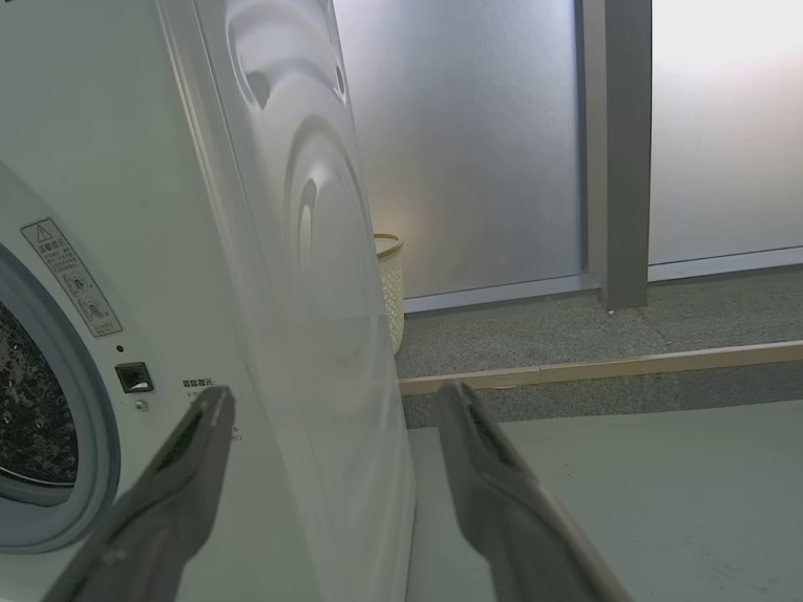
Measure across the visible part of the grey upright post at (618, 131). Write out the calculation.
Actual size ~ 12.9 cm
Edge pixels: (583, 131), (651, 131)
Size in pixels = 651 - 583 = 68 px
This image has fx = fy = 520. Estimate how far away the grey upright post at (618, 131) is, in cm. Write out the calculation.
Depth = focal length * actual size / size in pixels = 520 * 12.9 / 68 = 98.6 cm
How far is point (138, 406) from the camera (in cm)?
35.6
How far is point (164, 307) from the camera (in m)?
0.301
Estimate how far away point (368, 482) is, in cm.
54.5
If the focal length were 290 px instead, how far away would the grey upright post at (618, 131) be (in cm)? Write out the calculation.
Depth = focal length * actual size / size in pixels = 290 * 12.9 / 68 = 55.0 cm
